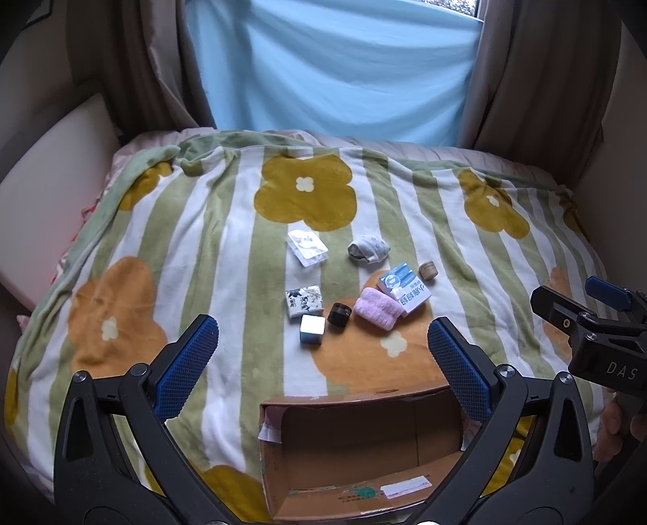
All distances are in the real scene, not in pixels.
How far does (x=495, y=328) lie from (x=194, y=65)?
4.123 ft

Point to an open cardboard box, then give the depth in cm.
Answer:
(356, 452), 30.5 cm

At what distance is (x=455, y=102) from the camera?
0.92 m

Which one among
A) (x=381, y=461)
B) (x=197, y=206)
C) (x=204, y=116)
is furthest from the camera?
(x=204, y=116)

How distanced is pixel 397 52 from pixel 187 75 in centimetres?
85.7

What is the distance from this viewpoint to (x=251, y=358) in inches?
15.88

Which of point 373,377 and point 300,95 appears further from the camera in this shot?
point 300,95

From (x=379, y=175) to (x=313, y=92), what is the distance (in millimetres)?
571

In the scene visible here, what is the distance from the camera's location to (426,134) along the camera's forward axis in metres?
1.05

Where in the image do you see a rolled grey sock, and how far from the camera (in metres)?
(368, 249), 0.501 metres

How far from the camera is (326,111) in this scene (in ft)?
3.27

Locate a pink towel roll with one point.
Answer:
[378,309]

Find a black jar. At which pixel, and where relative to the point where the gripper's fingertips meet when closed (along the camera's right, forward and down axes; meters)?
[338,314], offset (0.027, 0.308, 0.075)

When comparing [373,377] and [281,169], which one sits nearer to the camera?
[373,377]

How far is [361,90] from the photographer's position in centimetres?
92.2

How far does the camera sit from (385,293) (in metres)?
0.47

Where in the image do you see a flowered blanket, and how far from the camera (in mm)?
(201, 225), 526 mm

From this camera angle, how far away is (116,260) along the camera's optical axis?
1.340 ft

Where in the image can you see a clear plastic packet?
(307, 247)

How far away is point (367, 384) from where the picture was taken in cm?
37.7

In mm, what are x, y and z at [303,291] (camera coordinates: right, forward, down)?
(-38, 476, 75)

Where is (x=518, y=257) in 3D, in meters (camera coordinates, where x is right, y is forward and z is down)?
(0.519, 0.519, 0.013)

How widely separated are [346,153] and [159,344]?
2.341ft
